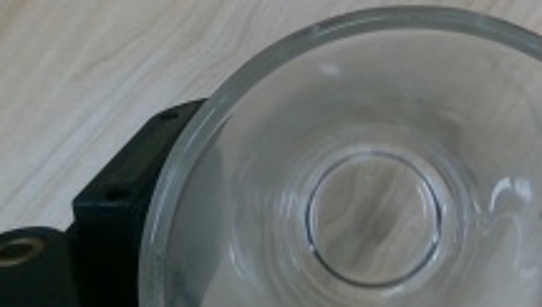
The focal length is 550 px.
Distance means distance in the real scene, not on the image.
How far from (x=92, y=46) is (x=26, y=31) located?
0.099ft

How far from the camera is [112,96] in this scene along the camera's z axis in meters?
0.23

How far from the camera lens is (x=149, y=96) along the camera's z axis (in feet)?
0.75

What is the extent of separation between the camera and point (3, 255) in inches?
2.78

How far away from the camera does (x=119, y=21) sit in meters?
0.23

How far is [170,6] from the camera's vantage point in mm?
232

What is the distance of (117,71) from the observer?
0.23 m

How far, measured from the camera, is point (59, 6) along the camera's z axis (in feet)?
0.79

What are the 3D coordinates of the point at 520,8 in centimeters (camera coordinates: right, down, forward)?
(10.0, -5.8, 20.5)

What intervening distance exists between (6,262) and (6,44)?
0.659 ft

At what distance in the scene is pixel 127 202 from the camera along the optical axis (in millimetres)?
74

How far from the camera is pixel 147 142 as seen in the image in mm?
88

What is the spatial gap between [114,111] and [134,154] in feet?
0.51

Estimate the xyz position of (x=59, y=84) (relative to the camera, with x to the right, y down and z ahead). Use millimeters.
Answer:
(-87, -29, 237)

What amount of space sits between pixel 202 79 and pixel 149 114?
0.03 meters

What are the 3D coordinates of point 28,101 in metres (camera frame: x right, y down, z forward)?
(-0.099, -0.022, 0.239)
